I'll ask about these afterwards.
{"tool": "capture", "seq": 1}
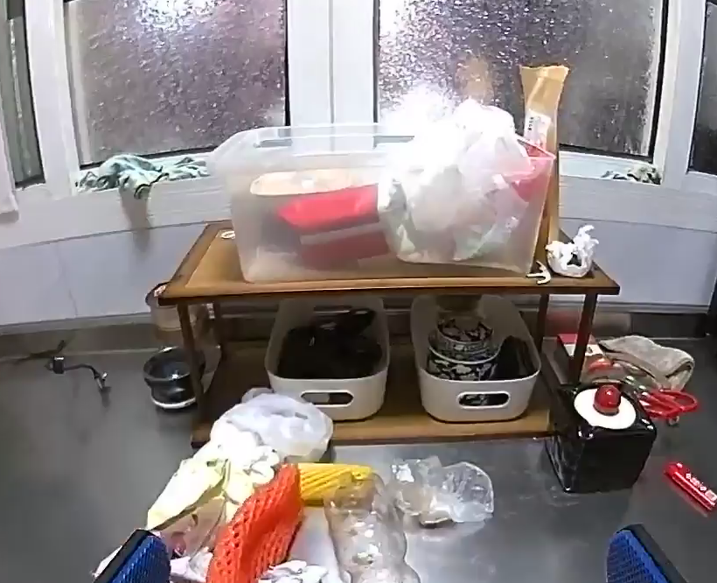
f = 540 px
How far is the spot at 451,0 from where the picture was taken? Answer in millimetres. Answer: I'd say 652 millimeters.
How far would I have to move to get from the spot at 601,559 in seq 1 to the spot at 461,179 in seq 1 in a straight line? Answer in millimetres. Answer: Somewhere around 385 millimeters.
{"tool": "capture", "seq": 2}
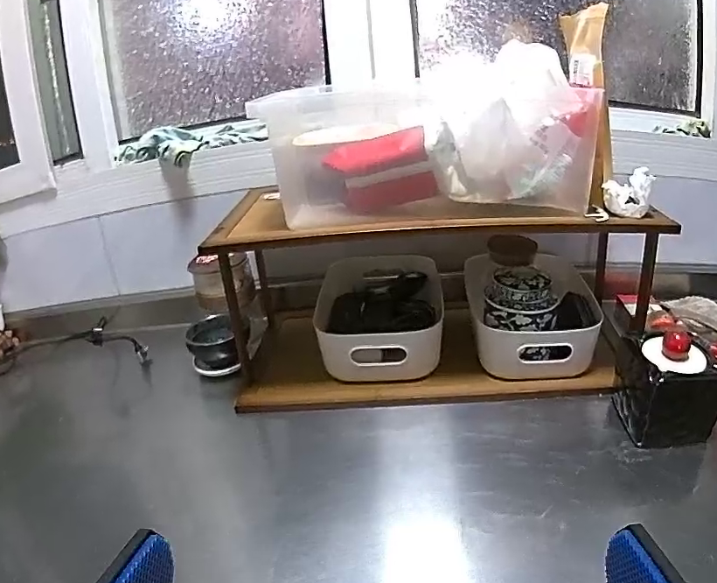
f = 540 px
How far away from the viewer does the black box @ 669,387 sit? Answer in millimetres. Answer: It's roughly 430 millimeters from the lens.
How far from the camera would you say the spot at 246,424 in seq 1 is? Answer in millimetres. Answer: Roughly 546 millimeters from the viewpoint.
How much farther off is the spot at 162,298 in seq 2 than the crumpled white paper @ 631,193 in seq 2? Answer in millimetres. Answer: 292 millimeters, approximately.
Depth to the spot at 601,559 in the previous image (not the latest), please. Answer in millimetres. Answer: 426 millimeters from the camera.
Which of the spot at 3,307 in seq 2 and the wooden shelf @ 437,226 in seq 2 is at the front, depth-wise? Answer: The wooden shelf @ 437,226 in seq 2 is nearer the lens.
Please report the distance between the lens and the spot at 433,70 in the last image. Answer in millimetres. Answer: Approximately 691 millimeters.
